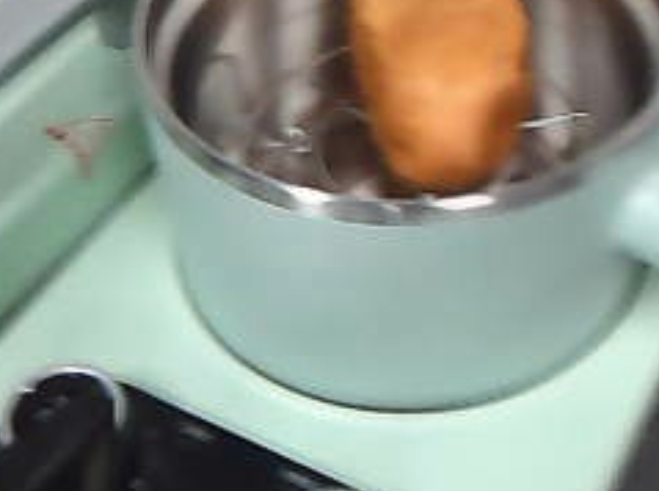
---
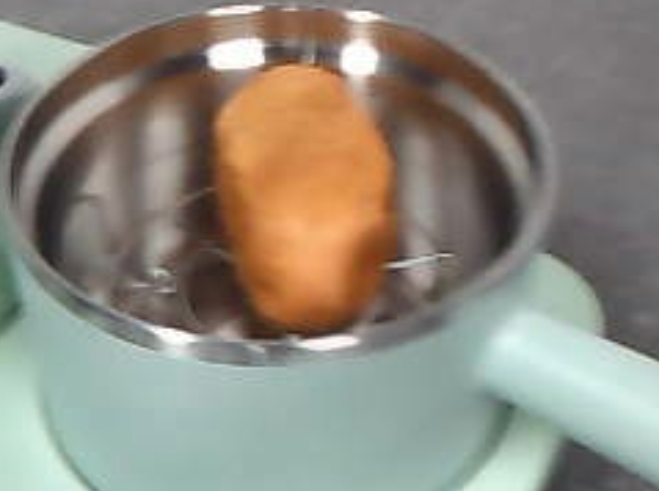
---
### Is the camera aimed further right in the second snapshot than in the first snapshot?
yes

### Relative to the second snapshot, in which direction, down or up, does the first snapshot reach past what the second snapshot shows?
down

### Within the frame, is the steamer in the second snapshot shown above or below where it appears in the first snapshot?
below

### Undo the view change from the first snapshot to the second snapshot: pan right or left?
left

